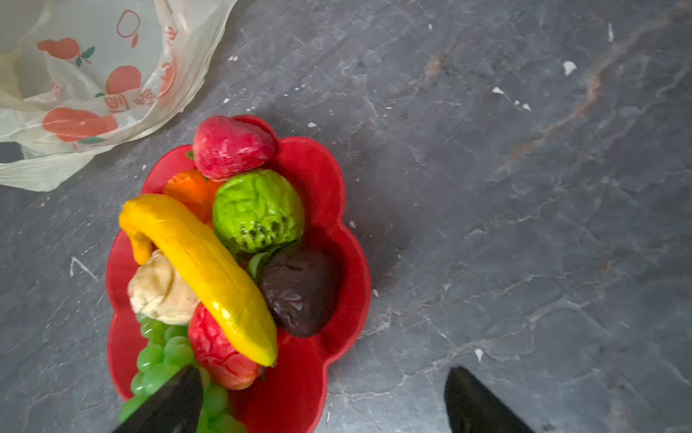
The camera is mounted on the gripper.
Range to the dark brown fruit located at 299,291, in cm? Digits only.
18.3
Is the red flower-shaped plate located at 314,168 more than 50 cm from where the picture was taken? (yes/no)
no
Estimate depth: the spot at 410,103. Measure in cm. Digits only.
25.8
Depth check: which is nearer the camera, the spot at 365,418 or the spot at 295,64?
spot at 365,418
